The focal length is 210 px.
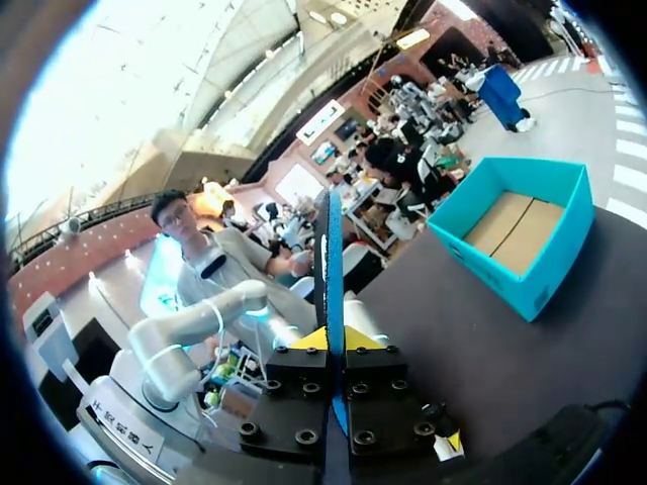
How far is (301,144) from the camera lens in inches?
258.42

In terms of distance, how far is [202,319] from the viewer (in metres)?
0.45

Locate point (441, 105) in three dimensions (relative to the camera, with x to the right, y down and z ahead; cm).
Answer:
(213.1, -294.7, 327.4)

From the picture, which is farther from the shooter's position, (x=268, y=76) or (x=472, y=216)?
(x=268, y=76)

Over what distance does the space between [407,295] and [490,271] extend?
1.131 ft

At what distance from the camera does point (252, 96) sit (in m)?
4.44

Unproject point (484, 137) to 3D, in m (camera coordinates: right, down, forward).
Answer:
(2.270, -1.711, 2.378)

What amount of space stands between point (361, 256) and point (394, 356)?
1.38 m

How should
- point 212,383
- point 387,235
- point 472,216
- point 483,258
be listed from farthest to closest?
point 387,235, point 212,383, point 472,216, point 483,258

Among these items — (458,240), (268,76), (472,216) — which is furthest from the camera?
(268,76)

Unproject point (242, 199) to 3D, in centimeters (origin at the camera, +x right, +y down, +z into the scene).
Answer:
(-300.4, -154.2, 610.2)

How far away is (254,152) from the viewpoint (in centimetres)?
651.8

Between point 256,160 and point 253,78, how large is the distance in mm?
3157

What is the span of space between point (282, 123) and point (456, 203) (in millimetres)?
7352

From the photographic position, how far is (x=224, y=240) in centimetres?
90.0

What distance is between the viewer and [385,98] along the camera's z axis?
217.95 inches

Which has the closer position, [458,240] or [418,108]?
[458,240]

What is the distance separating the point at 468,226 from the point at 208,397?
2293 mm

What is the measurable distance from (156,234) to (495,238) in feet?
13.24

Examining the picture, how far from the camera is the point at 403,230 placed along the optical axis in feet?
7.89

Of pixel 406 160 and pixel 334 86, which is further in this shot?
pixel 334 86

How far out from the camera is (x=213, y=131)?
448.2cm

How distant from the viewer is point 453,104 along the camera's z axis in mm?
3244
